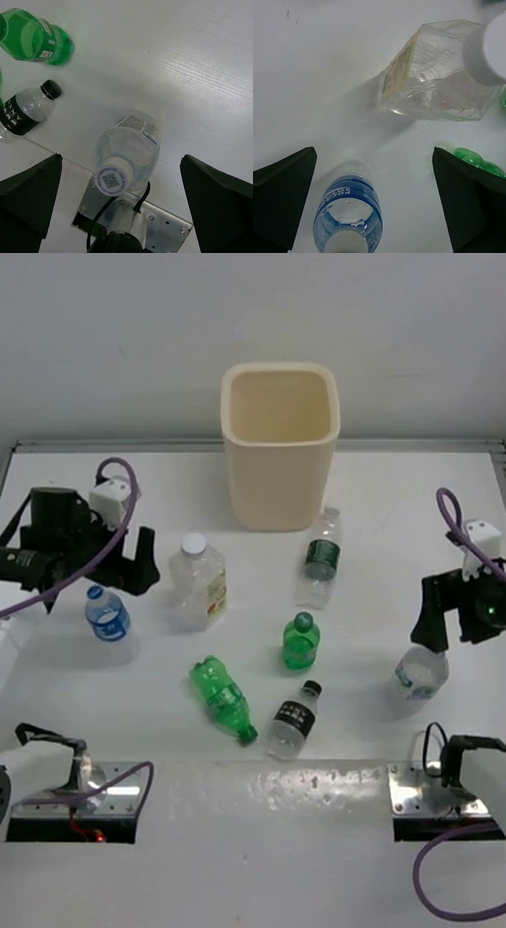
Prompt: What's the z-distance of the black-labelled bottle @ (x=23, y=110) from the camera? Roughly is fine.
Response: 13 inches

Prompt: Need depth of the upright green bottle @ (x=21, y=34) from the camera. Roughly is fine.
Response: 9 inches

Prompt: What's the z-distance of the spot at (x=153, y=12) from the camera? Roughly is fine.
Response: 12 inches

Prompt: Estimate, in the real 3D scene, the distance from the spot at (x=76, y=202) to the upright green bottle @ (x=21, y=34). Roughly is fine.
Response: 12 inches

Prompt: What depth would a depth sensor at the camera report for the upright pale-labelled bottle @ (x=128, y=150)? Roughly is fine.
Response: 8 inches

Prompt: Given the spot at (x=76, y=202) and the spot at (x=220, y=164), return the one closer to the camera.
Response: the spot at (x=220, y=164)

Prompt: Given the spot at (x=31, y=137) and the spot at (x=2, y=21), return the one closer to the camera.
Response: the spot at (x=2, y=21)

